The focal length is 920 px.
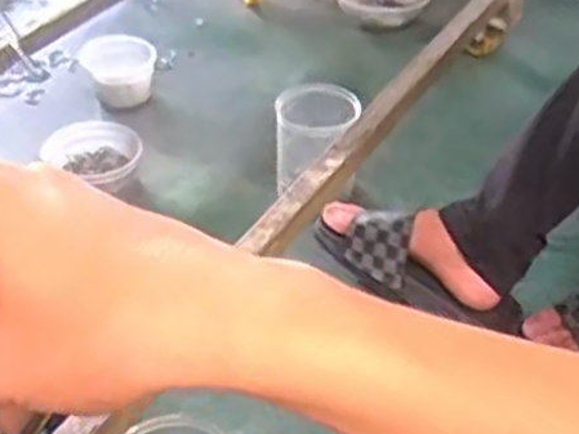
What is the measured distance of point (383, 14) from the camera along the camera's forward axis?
58.47 inches

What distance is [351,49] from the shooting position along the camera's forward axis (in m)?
1.541

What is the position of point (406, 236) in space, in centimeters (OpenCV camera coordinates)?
(12.9, 2.1, 100.1)

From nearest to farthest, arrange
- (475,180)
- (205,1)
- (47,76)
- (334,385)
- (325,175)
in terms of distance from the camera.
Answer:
(334,385)
(325,175)
(475,180)
(47,76)
(205,1)

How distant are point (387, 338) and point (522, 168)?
708 mm

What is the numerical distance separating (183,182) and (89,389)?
929 mm

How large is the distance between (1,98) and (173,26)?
340 millimetres

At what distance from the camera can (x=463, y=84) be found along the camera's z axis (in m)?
1.358

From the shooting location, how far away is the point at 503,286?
1040 mm

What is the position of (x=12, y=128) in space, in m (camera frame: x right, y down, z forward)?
(-0.378, -0.123, 1.307)

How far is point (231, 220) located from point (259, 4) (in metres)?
0.533

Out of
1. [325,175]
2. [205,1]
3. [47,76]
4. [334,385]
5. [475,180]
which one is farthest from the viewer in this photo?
[205,1]

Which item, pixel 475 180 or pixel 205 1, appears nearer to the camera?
pixel 475 180

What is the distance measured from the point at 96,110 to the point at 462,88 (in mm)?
534

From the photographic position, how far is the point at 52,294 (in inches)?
11.14

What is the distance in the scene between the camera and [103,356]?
28.2cm

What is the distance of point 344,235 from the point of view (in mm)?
1047

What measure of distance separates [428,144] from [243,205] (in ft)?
0.906

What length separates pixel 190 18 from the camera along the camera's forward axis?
1.565 metres

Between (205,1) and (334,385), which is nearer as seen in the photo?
(334,385)

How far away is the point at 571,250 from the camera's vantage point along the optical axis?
1091 mm

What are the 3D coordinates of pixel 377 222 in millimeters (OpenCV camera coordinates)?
(98, 6, 1016)

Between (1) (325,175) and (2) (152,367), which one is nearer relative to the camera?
(2) (152,367)
